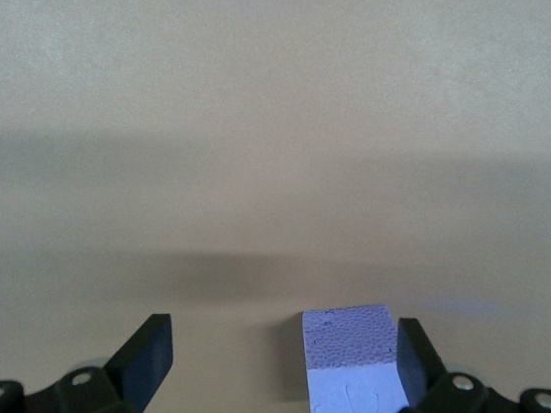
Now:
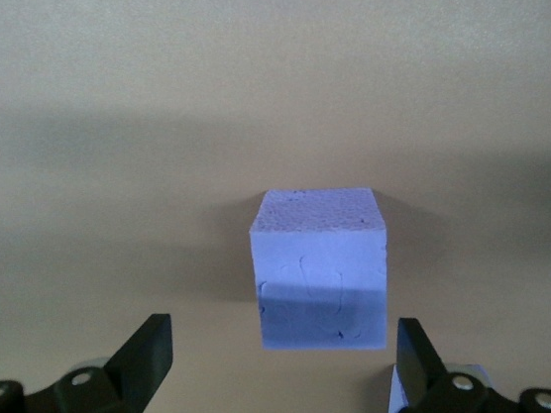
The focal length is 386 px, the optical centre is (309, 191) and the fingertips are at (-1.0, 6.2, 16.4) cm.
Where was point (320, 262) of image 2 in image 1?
[361, 387]
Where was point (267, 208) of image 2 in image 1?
[310, 337]
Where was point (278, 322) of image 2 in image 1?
out of view
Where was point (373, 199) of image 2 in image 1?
[392, 320]
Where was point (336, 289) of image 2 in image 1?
[373, 406]
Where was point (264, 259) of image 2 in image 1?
[318, 390]
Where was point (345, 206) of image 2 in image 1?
[372, 331]
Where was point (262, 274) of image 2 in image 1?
[316, 400]
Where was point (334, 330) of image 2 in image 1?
out of view
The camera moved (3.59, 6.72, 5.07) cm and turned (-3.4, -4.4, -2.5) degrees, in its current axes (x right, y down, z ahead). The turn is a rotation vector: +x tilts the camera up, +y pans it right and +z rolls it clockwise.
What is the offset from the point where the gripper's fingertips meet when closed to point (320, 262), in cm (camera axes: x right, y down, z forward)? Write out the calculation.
Same point in image 1: (361, 387)
Lens distortion: small
Corrected for the turn = (361, 387) rotated by (3.4, 4.4, 2.5) degrees = (382, 364)
Shift in y = 364 − 262 = 102 px
Pixels from centre = 364 − 191 = 173 px
Depth = (focal length × move down − pixels from centre × move ahead) / shift = (386 × 6.72 − 173 × 5.07) / 102 = (2593.92 − 877.11) / 102 = 1716.81 / 102 = 16.8 cm
Right of the camera = (x − centre x) × depth / focal length = (320 − 309) × 16.8 / 386 = 0.5 cm
Down from the camera = (y − centre y) × depth / focal length = (262 − 191) × 16.8 / 386 = 3.1 cm
Offset = (right, down, depth) − fingertips = (0.5, 3.1, 16.8) − (-1.0, 6.2, 16.4) = (1.5, -3.1, 0.4) cm
Is that point where the fingertips would close? no
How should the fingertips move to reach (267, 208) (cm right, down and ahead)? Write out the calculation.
Same point in image 1: (310, 337)
Lens distortion: small
Corrected for the turn = (310, 337) rotated by (3.4, 4.4, 2.5) degrees = (334, 312)
Shift in y = 312 − 208 = 104 px
Pixels from centre = 312 − 191 = 121 px
Depth = (focal length × move down − pixels from centre × move ahead) / shift = (386 × 6.72 − 121 × 5.07) / 104 = (2593.92 − 613.47) / 104 = 1980.45 / 104 = 19.0 cm
Right of the camera = (x − centre x) × depth / focal length = (267 − 309) × 19.0 / 386 = -2.1 cm
Down from the camera = (y − centre y) × depth / focal length = (208 − 191) × 19.0 / 386 = 0.8 cm
Offset = (right, down, depth) − fingertips = (-2.1, 0.8, 19.0) − (-1.0, 6.2, 16.4) = (-1.1, -5.4, 2.6) cm
Is that point where the fingertips would close? no
